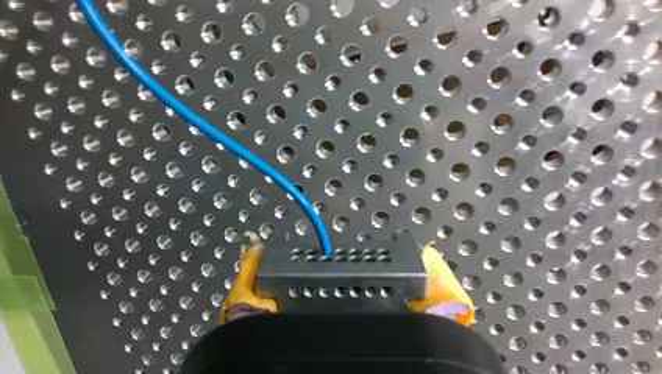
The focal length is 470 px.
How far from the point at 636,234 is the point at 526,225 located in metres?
0.048

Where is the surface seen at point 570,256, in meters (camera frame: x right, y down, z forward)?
(0.114, 0.027, 0.227)

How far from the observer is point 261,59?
21.2 centimetres

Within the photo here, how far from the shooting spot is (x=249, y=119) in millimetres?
224

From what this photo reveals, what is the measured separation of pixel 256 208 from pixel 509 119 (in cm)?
12.9

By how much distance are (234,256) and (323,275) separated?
6.13 inches

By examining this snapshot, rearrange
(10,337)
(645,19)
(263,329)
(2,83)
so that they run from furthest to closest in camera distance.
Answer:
1. (10,337)
2. (2,83)
3. (645,19)
4. (263,329)

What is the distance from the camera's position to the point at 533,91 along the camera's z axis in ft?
0.657

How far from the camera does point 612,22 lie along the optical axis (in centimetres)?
18.6

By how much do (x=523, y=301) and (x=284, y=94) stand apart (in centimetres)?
15.8

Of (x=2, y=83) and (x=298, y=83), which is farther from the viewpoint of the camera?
(x=2, y=83)

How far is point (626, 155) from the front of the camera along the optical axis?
0.205 meters

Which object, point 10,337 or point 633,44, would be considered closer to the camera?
point 633,44

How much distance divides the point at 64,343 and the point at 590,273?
1.025 feet

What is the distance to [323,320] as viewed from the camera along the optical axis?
0.084m

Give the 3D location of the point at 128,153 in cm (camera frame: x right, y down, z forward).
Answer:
(-10.4, -2.4, 24.1)

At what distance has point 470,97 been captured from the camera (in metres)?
0.205

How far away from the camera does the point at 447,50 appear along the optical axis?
19.9 centimetres

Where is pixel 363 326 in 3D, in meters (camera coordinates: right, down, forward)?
(0.005, 0.022, 0.082)

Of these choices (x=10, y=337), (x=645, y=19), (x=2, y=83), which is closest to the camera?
(x=645, y=19)

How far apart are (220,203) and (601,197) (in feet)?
0.604

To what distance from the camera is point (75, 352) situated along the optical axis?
30.6 cm

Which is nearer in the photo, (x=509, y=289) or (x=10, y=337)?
(x=509, y=289)
